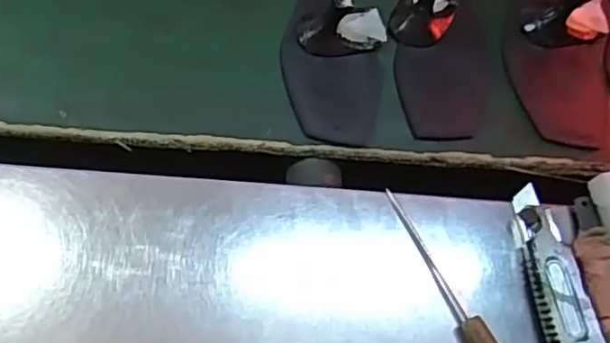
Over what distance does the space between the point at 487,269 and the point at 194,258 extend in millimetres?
200

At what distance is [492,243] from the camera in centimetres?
45.1

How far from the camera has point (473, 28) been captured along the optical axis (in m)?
0.55

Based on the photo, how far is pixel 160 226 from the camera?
420 mm

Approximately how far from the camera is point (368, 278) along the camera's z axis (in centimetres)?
42.9

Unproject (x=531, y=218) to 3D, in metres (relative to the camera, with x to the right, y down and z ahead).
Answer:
(0.155, 0.032, 0.452)

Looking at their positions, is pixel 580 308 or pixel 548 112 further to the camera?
pixel 548 112

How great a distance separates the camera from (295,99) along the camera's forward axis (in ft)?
1.62

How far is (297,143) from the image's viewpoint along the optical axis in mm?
481

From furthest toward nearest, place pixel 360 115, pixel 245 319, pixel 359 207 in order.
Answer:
pixel 360 115 → pixel 359 207 → pixel 245 319

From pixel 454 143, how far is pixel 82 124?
0.945 ft

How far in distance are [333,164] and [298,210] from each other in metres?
0.06

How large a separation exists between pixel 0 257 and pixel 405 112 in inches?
12.58

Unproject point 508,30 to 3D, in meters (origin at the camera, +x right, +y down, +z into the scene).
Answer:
(0.172, -0.121, 0.551)

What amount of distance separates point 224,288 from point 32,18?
11.08 inches

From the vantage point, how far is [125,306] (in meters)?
0.39

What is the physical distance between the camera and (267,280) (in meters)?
0.42

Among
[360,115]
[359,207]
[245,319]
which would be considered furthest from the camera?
[360,115]

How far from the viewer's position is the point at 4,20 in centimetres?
49.3

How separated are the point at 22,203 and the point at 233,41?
8.37 inches

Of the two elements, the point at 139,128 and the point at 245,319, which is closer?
the point at 245,319

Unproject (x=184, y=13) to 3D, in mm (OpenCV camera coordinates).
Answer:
(-102, -134, 519)
